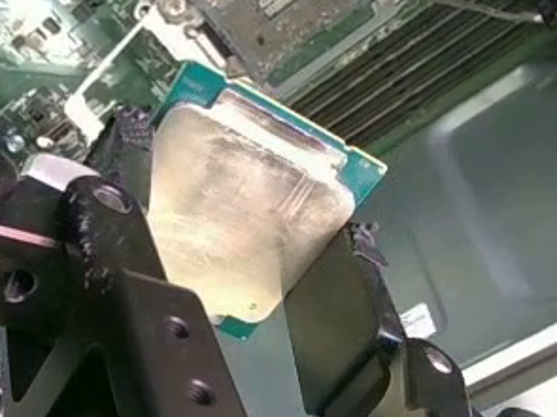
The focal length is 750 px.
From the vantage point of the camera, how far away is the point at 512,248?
270mm

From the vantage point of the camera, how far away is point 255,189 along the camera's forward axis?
145 millimetres

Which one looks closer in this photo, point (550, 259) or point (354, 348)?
point (354, 348)

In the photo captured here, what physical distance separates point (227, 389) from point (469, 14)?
0.275m

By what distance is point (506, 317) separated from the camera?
245 millimetres

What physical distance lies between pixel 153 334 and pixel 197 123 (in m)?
0.063

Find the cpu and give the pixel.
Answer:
[244,208]

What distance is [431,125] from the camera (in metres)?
0.351

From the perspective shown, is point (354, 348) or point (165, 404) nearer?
point (165, 404)

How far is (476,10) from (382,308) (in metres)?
0.219

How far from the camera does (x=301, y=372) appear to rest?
142 millimetres

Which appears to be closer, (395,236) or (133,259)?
(133,259)

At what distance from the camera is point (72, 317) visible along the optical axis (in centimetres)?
9.4

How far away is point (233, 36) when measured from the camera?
1.040 feet

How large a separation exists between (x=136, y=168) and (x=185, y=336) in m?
0.048

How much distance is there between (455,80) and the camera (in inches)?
13.34

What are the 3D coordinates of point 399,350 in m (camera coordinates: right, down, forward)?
(0.019, 0.023, 0.124)

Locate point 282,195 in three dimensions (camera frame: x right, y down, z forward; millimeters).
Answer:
(0, -2, 146)
